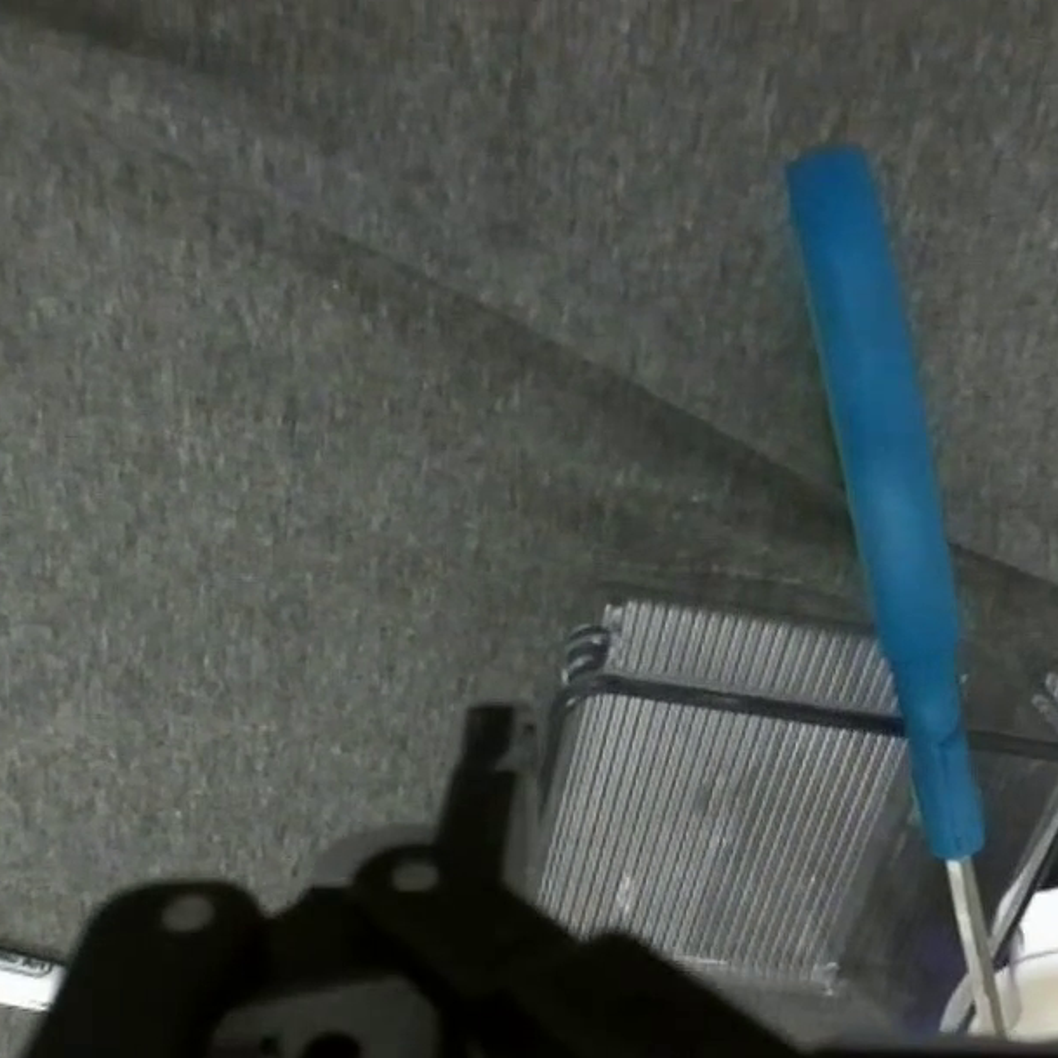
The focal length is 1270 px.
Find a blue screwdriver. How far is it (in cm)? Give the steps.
Pixel: (890, 457)
Opposite edges: (871, 600), (954, 583)
Span in the image = √((954 − 871)² + (600 − 583)²) = 85 px
Real span ≈ 1.3 cm
Depth = focal length × real span ÷ span in the image = 1270 × 1.3 ÷ 85 = 19.4 cm
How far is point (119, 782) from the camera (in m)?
0.305
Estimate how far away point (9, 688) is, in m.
0.289
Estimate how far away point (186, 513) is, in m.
0.270
